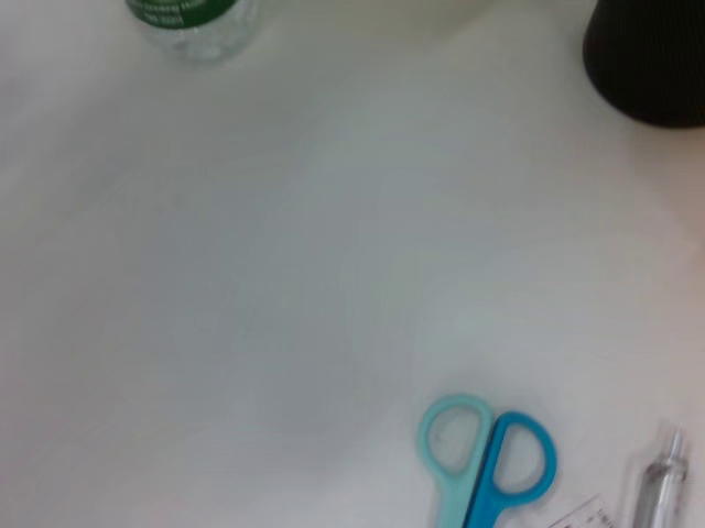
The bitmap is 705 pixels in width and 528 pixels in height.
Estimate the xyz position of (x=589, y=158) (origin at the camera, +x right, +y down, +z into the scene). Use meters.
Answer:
(0.102, -0.048, 0.299)

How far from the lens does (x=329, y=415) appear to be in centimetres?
27.0

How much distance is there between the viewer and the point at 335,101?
0.319 metres

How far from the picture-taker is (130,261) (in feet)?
0.982

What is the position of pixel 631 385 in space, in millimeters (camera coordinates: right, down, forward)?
(107, 47, 266)

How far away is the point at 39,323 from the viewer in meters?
0.292

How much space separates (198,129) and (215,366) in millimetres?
116

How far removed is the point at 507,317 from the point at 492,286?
14mm

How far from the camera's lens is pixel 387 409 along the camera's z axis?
10.60 inches

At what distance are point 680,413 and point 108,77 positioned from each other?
0.299 m

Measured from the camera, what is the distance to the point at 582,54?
1.037 ft

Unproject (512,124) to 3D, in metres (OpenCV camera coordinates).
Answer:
(0.070, -0.065, 0.308)

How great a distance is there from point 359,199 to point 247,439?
0.375 feet

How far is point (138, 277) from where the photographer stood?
29.6 centimetres

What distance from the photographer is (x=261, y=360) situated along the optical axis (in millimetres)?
280

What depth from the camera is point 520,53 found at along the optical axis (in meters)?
0.320

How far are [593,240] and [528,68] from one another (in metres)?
0.090

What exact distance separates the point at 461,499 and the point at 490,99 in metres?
0.178
